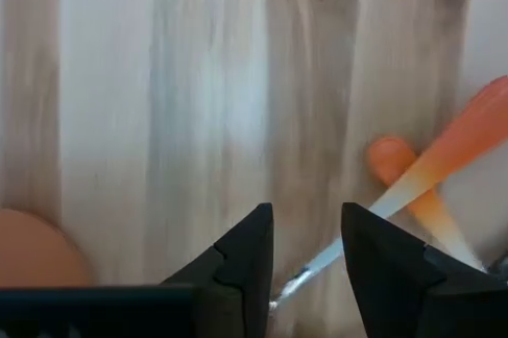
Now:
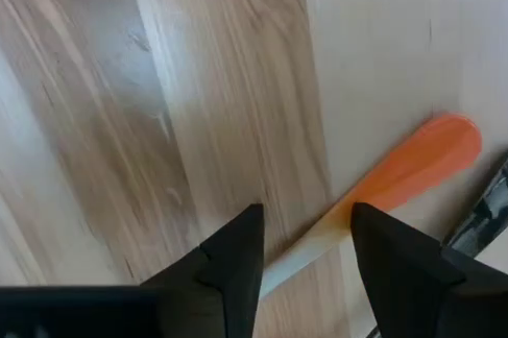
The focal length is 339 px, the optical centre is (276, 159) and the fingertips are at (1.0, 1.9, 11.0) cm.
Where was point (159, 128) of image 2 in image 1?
[340, 99]
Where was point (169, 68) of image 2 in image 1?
[362, 60]
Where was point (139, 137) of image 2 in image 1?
[324, 101]
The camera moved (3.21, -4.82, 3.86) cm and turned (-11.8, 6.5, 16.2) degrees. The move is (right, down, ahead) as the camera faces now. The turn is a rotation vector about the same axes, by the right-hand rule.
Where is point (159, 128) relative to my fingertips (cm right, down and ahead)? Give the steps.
In image 1: (340, 99)
Lens distortion: small
Corrected for the turn = (340, 99) rotated by (11.8, -6.5, -16.2) degrees = (274, 14)
Disparity in x = 274 - 159 = 115 px
Pixels from centre = 274 - 276 = -2 px
Depth = (focal length × move right - pixels from centre × move ahead) / disparity = (339 × 3.21 - (-2) × 3.86) / 115 = (1088.19 - (-7.72)) / 115 = 1095.91 / 115 = 9.5 cm
Right of the camera = (x - centre x) × depth / focal length = (159 - 276) × 9.5 / 339 = -3.3 cm
Down from the camera = (y - centre y) × depth / focal length = (128 - 159) × 9.5 / 339 = -0.9 cm
Offset = (right, down, depth) - fingertips = (-3.3, -0.9, 9.5) - (1.0, 1.9, 11.0) = (-4.3, -2.8, -1.5) cm
Is that point where the fingertips would close? no
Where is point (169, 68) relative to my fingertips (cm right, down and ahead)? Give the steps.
In image 1: (362, 60)
Lens distortion: small
Corrected for the turn = (362, 60) rotated by (11.8, -6.5, -16.2) degrees = (285, -35)
Disparity in x = 285 - 169 = 116 px
Pixels from centre = 285 - 276 = 9 px
Depth = (focal length × move right - pixels from centre × move ahead) / disparity = (339 × 3.21 - 9 × 3.86) / 116 = (1088.19 - 34.74) / 116 = 1053.45 / 116 = 9.1 cm
Right of the camera = (x - centre x) × depth / focal length = (169 - 276) × 9.1 / 339 = -2.9 cm
Down from the camera = (y - centre y) × depth / focal length = (68 - 159) × 9.1 / 339 = -2.4 cm
Offset = (right, down, depth) - fingertips = (-2.9, -2.4, 9.1) - (1.0, 1.9, 11.0) = (-3.9, -4.3, -1.9) cm
Is that point where the fingertips would close? no
